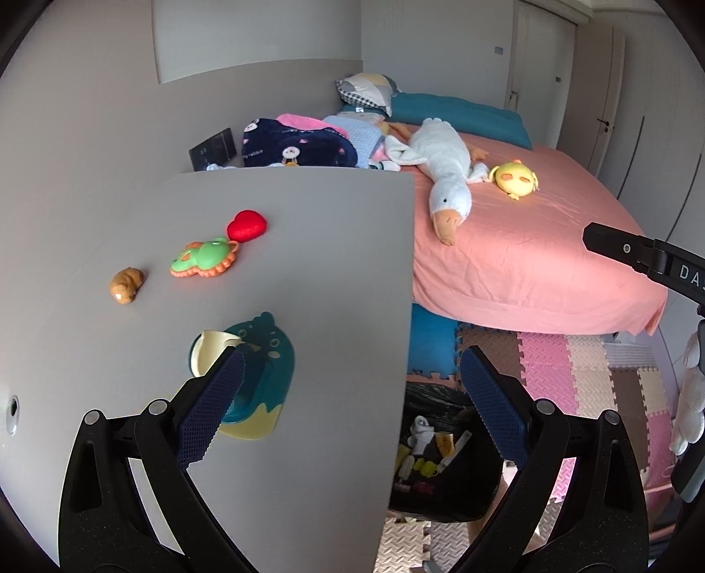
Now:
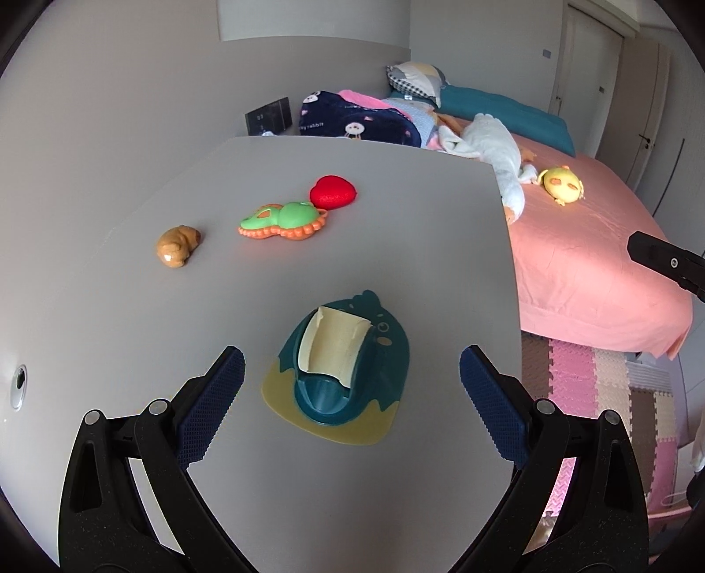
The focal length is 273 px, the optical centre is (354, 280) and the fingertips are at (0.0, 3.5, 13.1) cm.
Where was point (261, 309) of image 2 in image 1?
[185, 336]
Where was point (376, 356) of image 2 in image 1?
[265, 368]
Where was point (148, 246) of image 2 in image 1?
[103, 287]
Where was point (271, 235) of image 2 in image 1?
[193, 274]
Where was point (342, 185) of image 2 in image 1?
[254, 219]
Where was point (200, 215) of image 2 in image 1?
[142, 256]
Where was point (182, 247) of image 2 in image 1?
[129, 287]
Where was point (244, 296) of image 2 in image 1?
[173, 326]
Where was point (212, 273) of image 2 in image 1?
[151, 308]
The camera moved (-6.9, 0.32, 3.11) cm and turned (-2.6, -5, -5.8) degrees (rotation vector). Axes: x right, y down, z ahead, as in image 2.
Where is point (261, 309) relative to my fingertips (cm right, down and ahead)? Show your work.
In image 1: (185, 336)
Lens distortion: too large to triangulate
Depth ≈ 19.0 cm
Right of the camera ≈ -6.7 cm
Down from the camera ≈ 2.1 cm
From the fingertips = (right, down, depth) − fingertips = (-6.7, 2.1, 19.0) − (0.0, 3.5, 13.1) = (-6.7, -1.4, 5.9) cm
Between the fingers? no
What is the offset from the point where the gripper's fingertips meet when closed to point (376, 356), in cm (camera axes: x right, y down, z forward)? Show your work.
In image 1: (265, 368)
Lens distortion: too large to triangulate
Depth ≈ 16.5 cm
Right of the camera = (x − centre x) × depth ÷ focal length = (376 − 354) × 16.5 ÷ 273 = 1.3 cm
Down from the camera = (y − centre y) × depth ÷ focal length = (356 − 280) × 16.5 ÷ 273 = 4.6 cm
From the fingertips = (right, down, depth) − fingertips = (1.3, 4.6, 16.5) − (0.0, 3.5, 13.1) = (1.3, 1.1, 3.4) cm
Between the fingers? no
